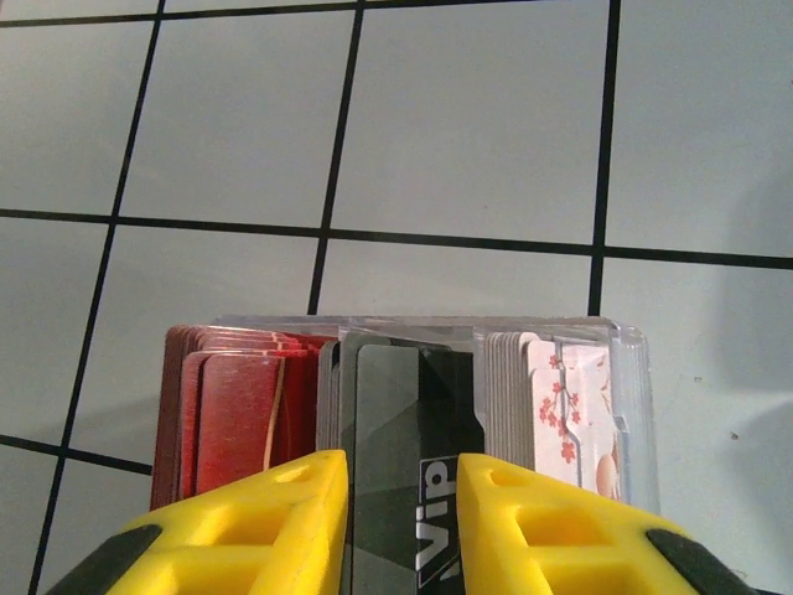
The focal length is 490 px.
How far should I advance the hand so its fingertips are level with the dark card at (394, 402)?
around 24 millimetres
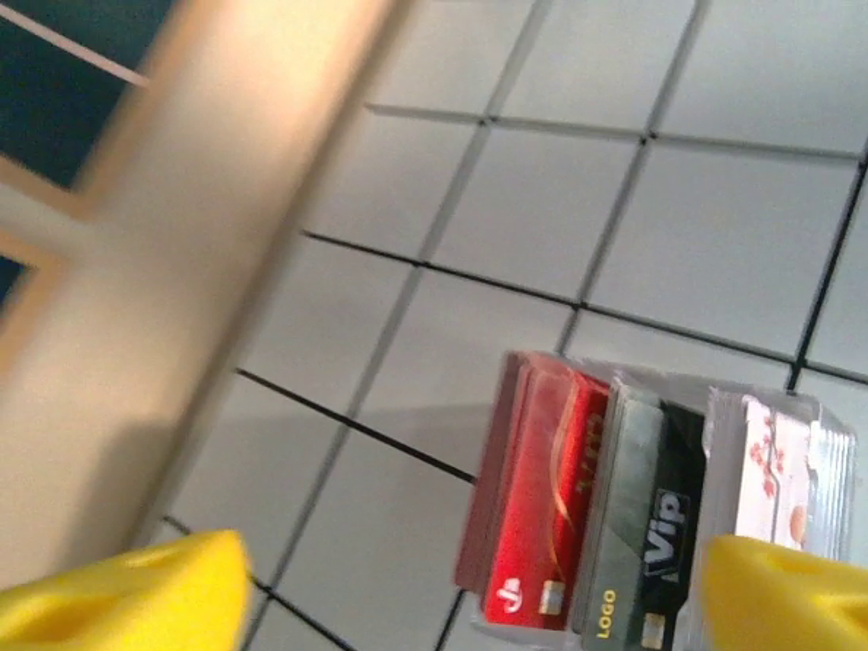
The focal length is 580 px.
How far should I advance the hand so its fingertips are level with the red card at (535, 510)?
around 84 millimetres
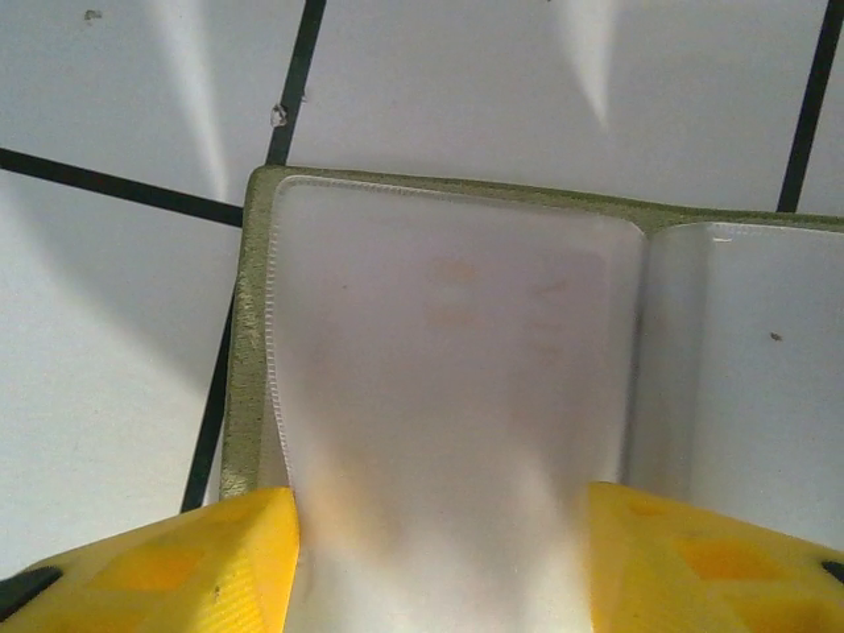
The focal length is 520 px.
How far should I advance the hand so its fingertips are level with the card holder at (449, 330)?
around 20 millimetres
